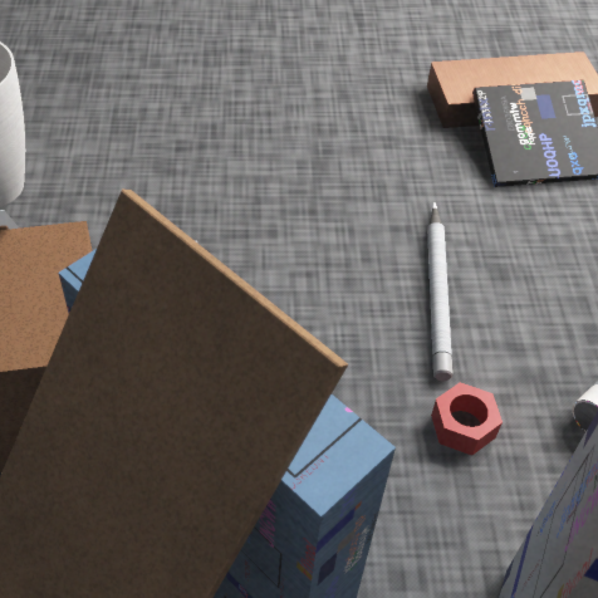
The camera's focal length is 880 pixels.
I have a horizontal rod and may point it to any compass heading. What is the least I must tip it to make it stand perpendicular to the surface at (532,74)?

About 90°.

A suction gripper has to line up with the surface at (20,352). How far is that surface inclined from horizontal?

About 0°.

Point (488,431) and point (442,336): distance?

About 7 centimetres.

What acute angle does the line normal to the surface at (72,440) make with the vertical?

About 55°.

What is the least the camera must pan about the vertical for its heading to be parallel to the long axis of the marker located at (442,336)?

About 0°.

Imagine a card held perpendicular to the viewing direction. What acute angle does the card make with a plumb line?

About 50°.

